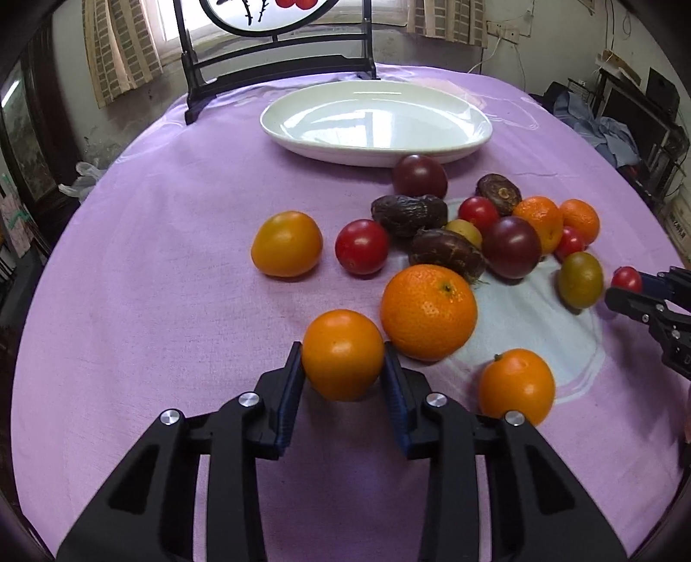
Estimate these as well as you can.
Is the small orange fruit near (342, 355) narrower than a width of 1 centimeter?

No

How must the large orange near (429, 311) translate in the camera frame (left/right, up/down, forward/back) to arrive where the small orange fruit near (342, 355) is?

Left: 3.4 centimeters, down: 1.6 centimeters, back: 0.4 centimeters

